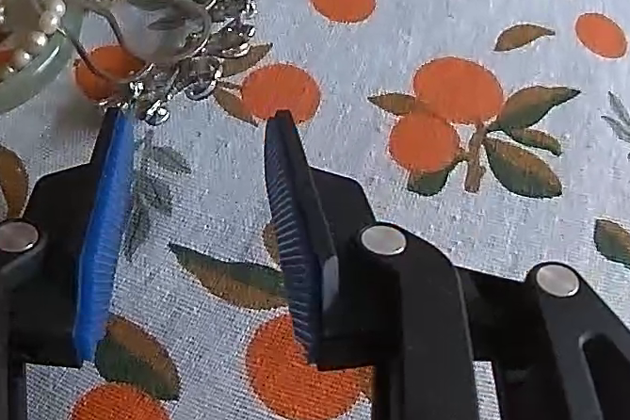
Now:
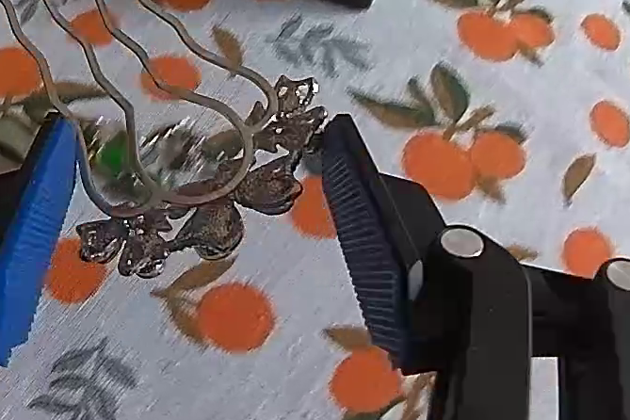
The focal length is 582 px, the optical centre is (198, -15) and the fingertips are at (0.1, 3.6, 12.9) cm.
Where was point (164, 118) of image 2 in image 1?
out of view
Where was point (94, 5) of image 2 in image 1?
out of view
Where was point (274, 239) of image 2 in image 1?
[305, 27]
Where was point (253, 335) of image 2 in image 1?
[301, 109]
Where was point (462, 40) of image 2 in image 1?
out of view
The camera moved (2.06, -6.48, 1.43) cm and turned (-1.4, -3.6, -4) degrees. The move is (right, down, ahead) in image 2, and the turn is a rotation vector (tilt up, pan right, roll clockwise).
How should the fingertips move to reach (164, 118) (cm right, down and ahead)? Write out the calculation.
In image 1: out of view, so can't triangulate
Estimated depth ≈ 19.4 cm
Right of the camera = (x − centre x) × depth ÷ focal length = (164 − 198) × 19.4 ÷ 582 = -1.1 cm
Down from the camera = (y − centre y) × depth ÷ focal length = (118 − (-15)) × 19.4 ÷ 582 = 4.4 cm
From the fingertips = (right, down, depth) − fingertips = (-1.1, 4.4, 19.4) − (0.1, 3.6, 12.9) = (-1.2, 0.8, 6.5) cm
Between the fingers? no
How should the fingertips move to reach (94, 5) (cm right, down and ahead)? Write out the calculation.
In image 1: out of view, so can't triangulate
Estimated depth ≈ 23.4 cm
Right of the camera = (x − centre x) × depth ÷ focal length = (94 − 198) × 23.4 ÷ 582 = -4.2 cm
Down from the camera = (y − centre y) × depth ÷ focal length = (5 − (-15)) × 23.4 ÷ 582 = 0.8 cm
From the fingertips = (right, down, depth) − fingertips = (-4.2, 0.8, 23.4) − (0.1, 3.6, 12.9) = (-4.3, -2.8, 10.5) cm
Between the fingers? no
